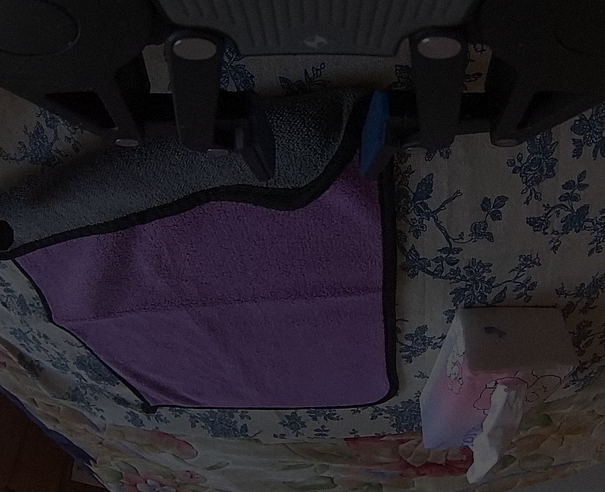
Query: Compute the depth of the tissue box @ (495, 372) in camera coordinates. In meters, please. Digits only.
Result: 0.237
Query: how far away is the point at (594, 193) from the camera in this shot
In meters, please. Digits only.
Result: 0.196
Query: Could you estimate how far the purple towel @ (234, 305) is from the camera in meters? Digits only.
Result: 0.280
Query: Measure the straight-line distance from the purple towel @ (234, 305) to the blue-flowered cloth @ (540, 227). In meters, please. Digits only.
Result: 0.205
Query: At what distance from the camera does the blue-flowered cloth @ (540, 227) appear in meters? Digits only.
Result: 0.217
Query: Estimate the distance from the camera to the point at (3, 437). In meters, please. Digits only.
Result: 0.961
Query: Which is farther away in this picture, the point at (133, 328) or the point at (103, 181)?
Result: point at (133, 328)
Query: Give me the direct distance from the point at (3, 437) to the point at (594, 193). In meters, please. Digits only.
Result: 1.508
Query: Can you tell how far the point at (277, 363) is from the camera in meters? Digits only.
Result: 0.336
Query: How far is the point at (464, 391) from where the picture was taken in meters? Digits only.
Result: 0.255
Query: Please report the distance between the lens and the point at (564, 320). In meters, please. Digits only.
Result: 0.279
